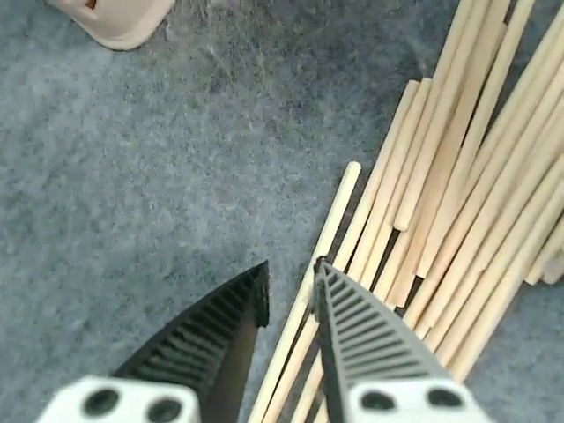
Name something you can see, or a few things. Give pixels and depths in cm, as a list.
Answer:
- outermost chopstick (335, 212): 16.6 cm

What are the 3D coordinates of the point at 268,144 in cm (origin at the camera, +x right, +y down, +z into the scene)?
(-0.6, -2.9, 17.3)

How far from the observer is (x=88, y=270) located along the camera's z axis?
0.193 m

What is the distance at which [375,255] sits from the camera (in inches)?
6.41

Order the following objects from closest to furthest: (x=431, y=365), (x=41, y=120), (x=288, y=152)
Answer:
1. (x=431, y=365)
2. (x=288, y=152)
3. (x=41, y=120)

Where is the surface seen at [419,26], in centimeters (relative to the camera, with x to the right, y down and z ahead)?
(5.5, -7.3, 15.9)

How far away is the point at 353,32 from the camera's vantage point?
163 millimetres

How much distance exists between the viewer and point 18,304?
202 mm

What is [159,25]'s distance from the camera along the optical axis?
0.178 meters

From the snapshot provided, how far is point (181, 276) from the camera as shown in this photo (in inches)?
7.28

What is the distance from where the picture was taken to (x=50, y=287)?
19.8 centimetres

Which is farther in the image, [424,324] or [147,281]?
[147,281]

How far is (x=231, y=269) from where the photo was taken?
0.591 feet

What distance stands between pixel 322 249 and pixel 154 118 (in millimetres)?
96

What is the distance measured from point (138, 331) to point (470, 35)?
0.625ft

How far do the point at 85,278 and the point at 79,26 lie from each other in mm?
119

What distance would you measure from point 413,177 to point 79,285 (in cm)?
16.3

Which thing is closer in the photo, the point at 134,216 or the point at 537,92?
the point at 537,92
